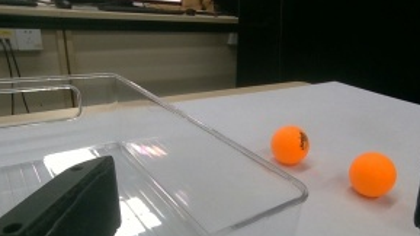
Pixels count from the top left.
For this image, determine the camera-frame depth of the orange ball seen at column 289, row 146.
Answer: Along the camera's viewing axis, the orange ball seen at column 289, row 146 is 31.5 centimetres out.
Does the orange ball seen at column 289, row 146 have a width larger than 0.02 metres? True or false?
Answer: True
